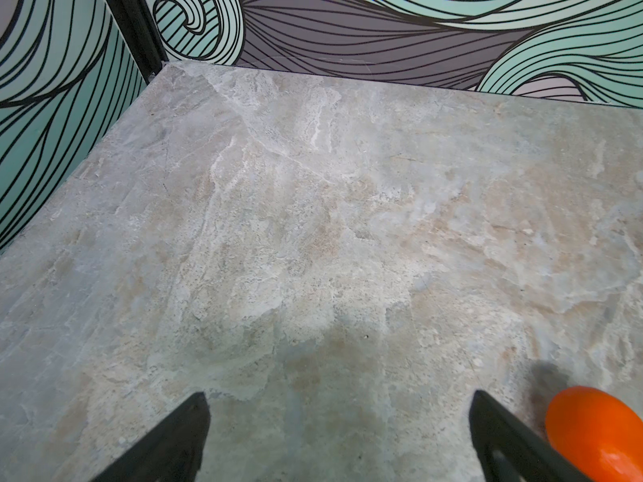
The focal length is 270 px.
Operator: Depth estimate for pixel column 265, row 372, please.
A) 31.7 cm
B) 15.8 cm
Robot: B
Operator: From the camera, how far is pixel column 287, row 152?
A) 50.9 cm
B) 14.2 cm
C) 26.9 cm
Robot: C
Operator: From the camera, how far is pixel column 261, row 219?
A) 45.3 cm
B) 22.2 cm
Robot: B
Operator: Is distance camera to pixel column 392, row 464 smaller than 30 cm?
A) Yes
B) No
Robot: A
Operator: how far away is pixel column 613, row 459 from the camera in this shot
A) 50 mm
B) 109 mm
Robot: B
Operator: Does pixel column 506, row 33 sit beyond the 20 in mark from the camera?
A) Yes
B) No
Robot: B
